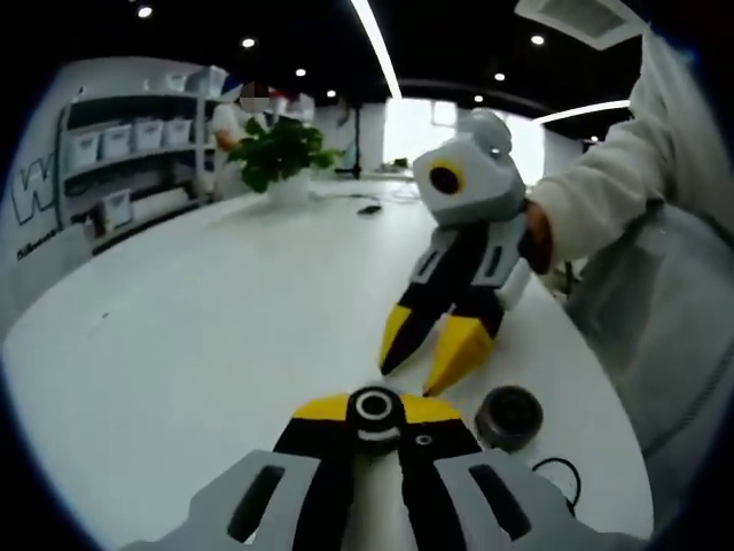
The range from the camera to the surface at [531, 320] is 21.9 cm.
The range from the camera to the wheel seen at [376, 411] is 11.5 cm.
The range from the camera to the potted plant seen at [280, 155] is 61.0 cm.
The range from the camera to the surface at [174, 207] is 168.5 cm.
The range from the camera to the surface at [379, 139] is 466.2 cm.
